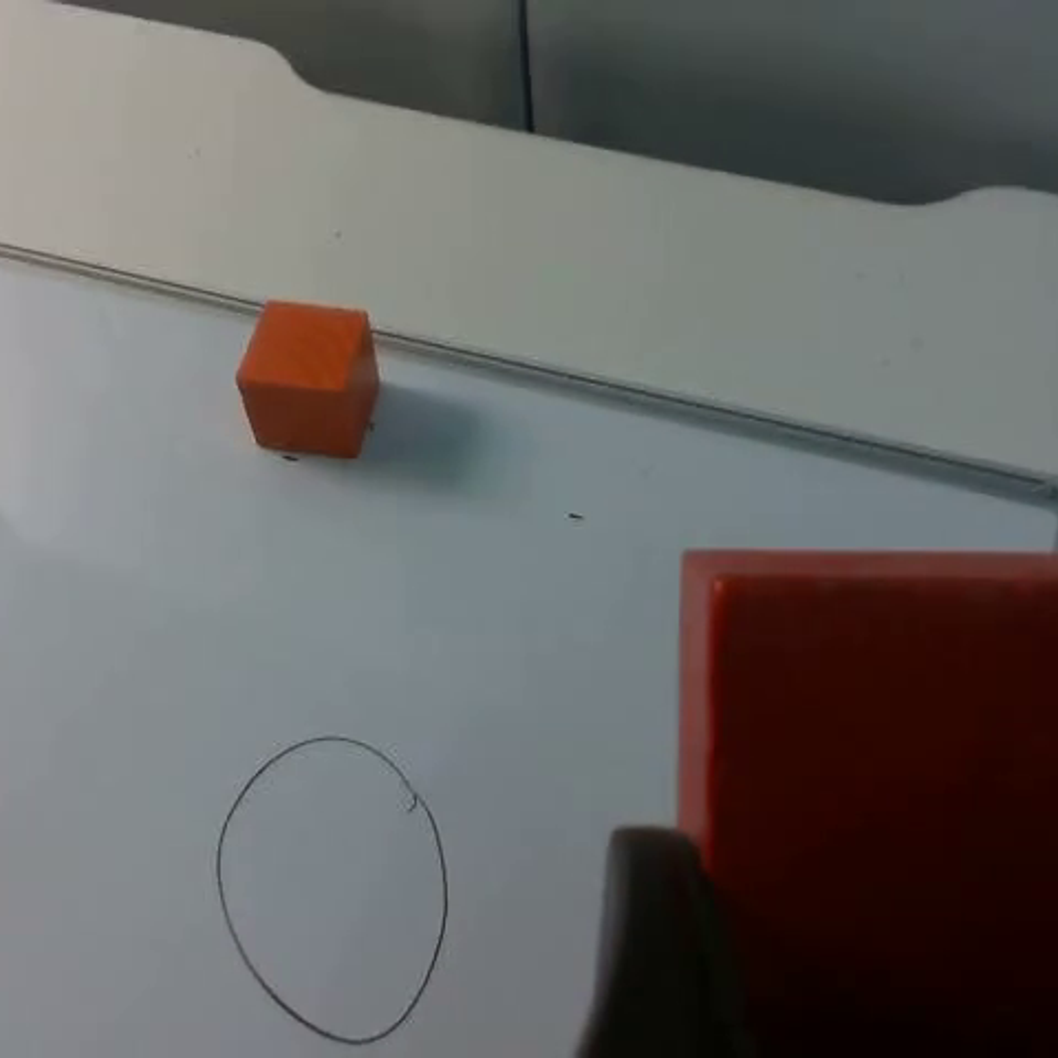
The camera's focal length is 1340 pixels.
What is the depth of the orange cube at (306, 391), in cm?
60.9
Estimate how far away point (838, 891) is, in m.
0.10
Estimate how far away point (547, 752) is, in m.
0.54
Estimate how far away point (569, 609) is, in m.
0.58
